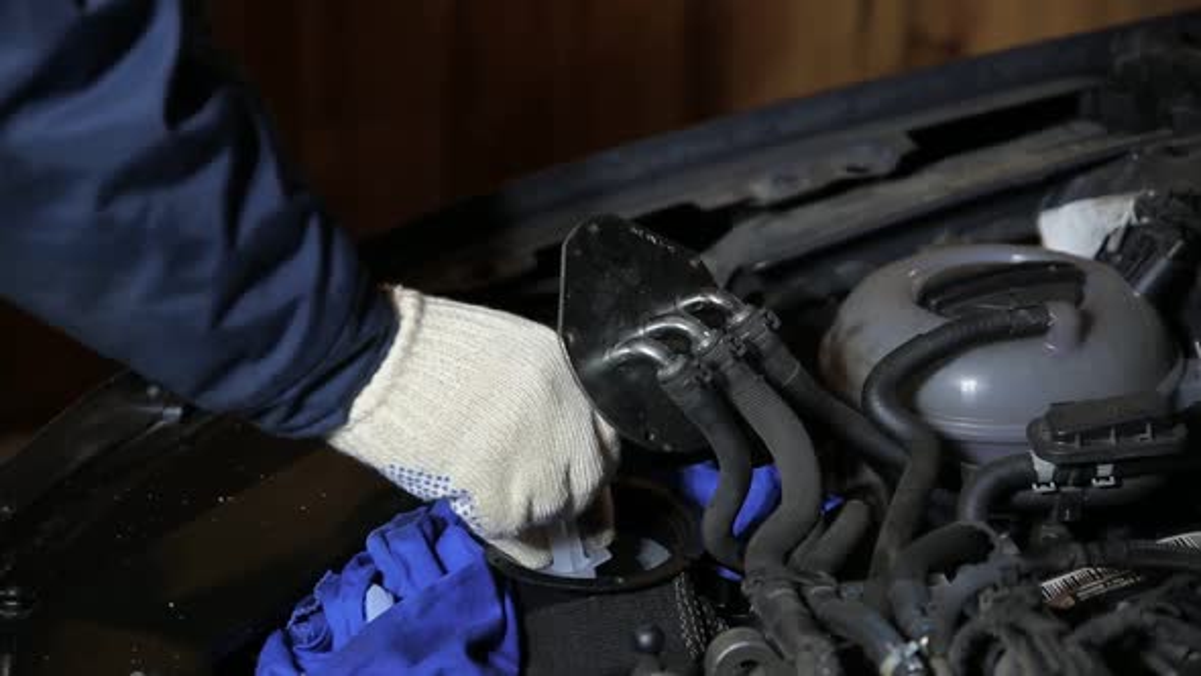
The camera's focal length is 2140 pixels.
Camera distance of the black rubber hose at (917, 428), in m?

1.07 metres

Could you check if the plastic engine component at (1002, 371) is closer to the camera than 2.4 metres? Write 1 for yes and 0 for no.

1

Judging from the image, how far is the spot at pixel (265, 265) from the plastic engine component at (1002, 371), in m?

0.38 metres

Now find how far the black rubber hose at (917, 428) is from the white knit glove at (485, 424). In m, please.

0.22 metres

